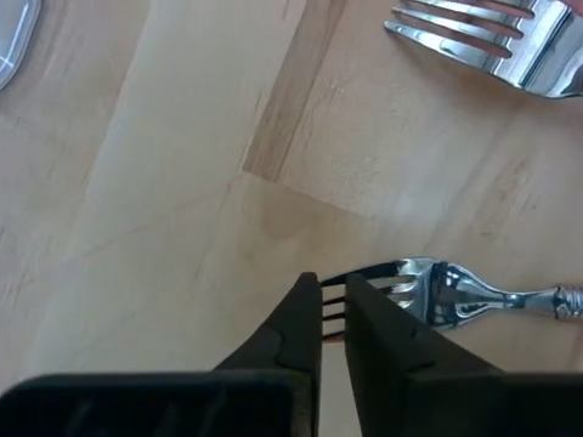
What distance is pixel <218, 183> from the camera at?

12.0 cm.

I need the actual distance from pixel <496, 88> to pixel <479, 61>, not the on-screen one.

1.4 cm.

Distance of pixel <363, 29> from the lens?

11.5 cm.

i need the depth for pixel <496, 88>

11.4 cm.

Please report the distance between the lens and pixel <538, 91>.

10.6 cm.

